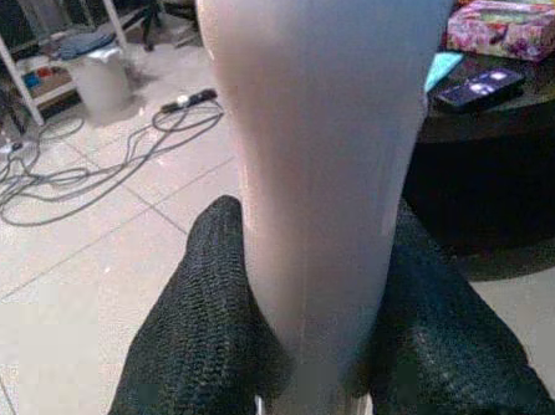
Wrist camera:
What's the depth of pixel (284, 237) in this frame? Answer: approximately 6.1 centimetres
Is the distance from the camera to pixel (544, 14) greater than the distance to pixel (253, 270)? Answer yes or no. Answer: yes
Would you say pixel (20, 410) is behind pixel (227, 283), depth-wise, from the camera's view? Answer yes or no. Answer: yes
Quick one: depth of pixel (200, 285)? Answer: approximately 6.7 centimetres
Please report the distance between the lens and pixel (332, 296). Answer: approximately 6.3 centimetres
